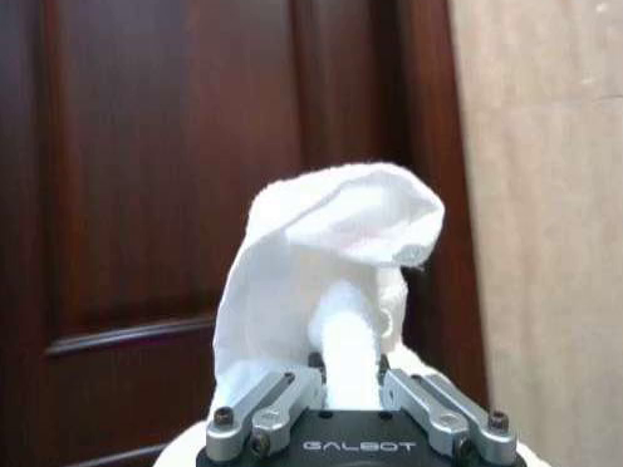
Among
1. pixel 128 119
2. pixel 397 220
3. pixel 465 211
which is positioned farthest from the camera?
pixel 128 119

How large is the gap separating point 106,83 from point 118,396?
38.1 centimetres

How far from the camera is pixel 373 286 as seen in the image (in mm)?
213

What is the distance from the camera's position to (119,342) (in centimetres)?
67.0

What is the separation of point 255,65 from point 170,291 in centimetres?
32.0

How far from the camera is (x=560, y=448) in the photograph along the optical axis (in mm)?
635

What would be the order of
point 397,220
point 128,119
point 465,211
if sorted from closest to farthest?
point 397,220 < point 465,211 < point 128,119

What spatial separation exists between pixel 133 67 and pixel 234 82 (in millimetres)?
165

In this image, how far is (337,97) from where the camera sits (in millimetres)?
723

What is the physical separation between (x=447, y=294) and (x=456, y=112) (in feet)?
0.695

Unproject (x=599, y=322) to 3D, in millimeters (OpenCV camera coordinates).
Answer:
(470, 108, 652)

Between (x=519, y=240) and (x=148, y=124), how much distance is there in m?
0.620

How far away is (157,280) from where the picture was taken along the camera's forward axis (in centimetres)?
68.0

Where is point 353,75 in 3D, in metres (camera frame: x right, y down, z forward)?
(0.076, -0.211, 0.726)

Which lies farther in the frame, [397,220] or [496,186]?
[496,186]

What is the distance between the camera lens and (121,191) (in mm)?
679

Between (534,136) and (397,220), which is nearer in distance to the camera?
(397,220)

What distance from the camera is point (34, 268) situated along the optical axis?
659mm

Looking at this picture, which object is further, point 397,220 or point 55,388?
point 55,388

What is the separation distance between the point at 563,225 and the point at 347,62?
1.366 feet

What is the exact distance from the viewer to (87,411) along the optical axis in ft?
2.163

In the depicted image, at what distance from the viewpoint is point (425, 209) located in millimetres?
215

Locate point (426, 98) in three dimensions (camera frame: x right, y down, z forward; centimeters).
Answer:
(18.4, -16.2, 64.8)
